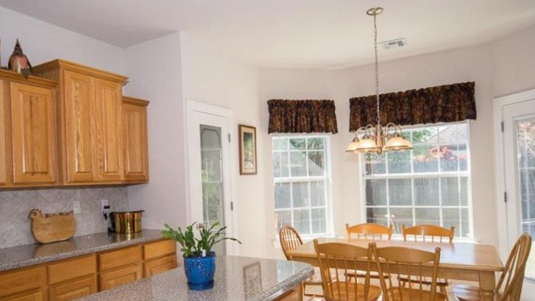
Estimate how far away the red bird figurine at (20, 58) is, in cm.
275.0
